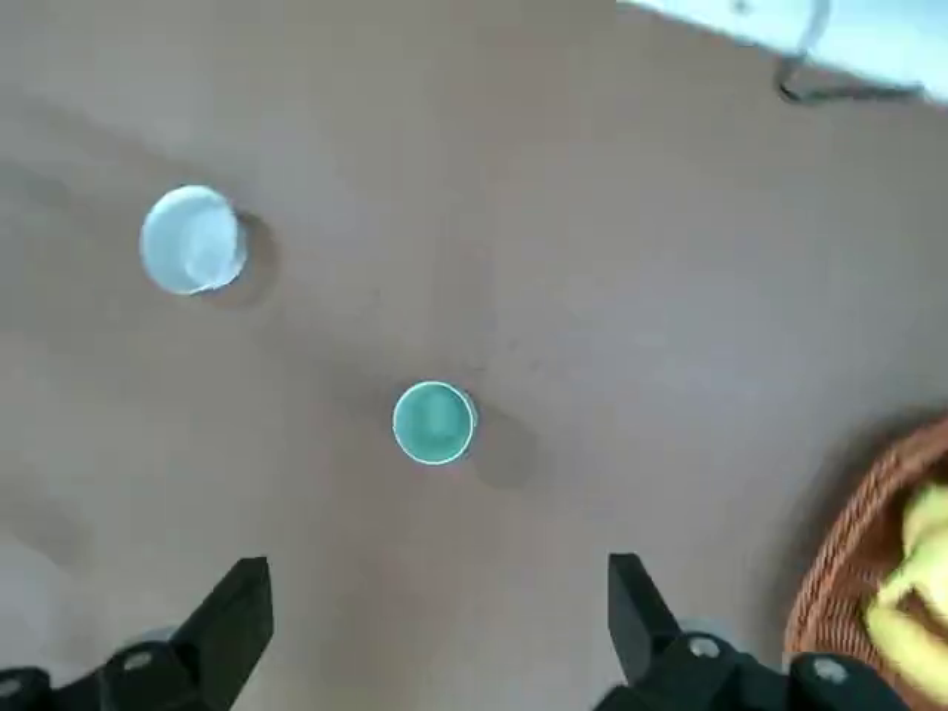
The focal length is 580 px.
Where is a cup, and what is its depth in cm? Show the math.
Position in the image: (433, 421)
Edges: (414, 461), (452, 385)
Apparent span = √((452 − 414)² + (461 − 385)²) = 85 px
Physical span ≈ 8.9 cm
Depth = focal length × physical span / apparent span = 580 × 8.9 / 85 = 60.7 cm
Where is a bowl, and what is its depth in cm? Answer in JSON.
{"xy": [193, 240], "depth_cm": 66.9}
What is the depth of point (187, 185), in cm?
69.0
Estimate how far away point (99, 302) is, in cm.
71.0
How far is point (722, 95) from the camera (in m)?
0.57
